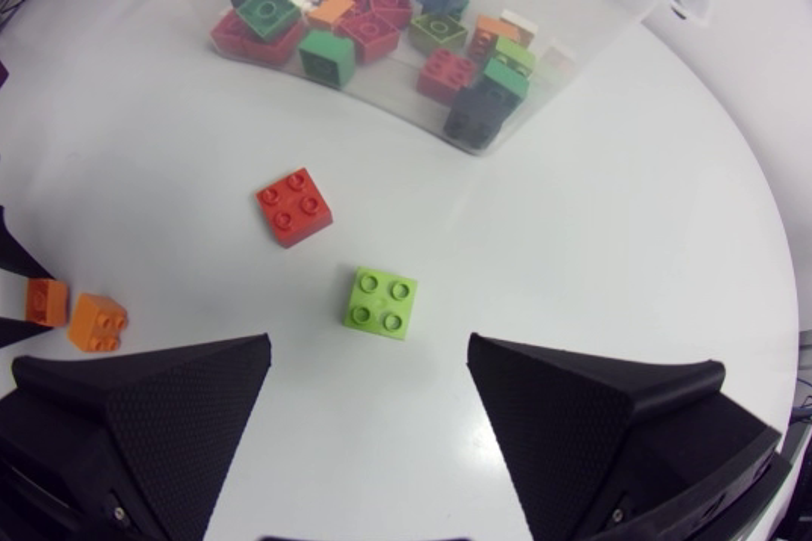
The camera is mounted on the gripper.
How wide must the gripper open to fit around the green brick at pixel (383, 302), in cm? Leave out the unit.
3.1

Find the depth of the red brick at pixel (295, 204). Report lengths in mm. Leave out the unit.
179

